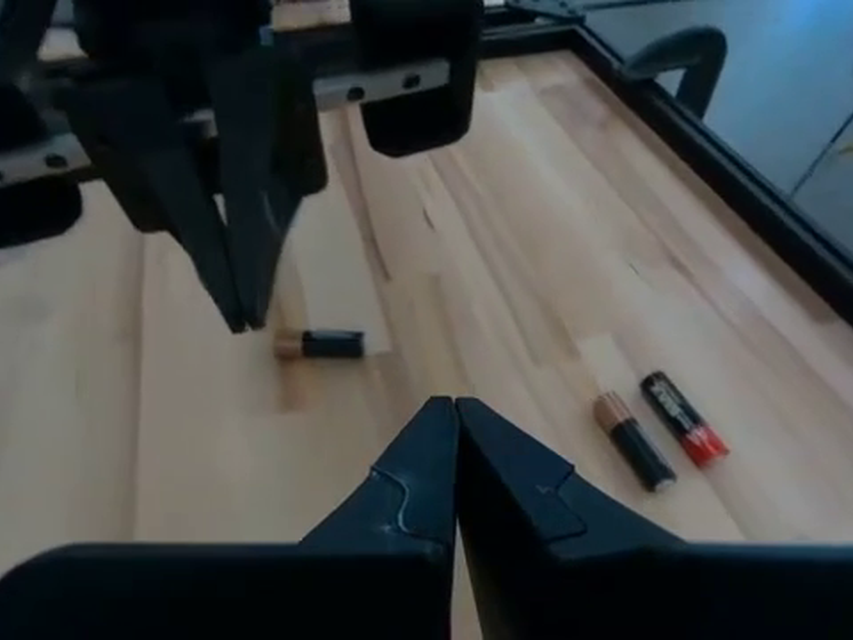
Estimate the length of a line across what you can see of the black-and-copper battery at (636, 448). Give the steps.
Actual size ~ 4.9 cm
Opposite edges: (599, 396), (665, 487)
Size in the image = sqrt((665 - 599)**2 + (487 - 396)**2) = 112 px
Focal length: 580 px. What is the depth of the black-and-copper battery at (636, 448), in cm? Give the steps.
Depth = focal length * actual size / size in the image = 580 * 4.9 / 112 = 25.4 cm
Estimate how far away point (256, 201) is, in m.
0.16
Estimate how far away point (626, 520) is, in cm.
6.2
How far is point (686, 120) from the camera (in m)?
0.43
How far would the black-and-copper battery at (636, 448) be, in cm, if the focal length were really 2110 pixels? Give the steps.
Depth = focal length * actual size / size in the image = 2110 * 4.9 / 112 = 92.3 cm
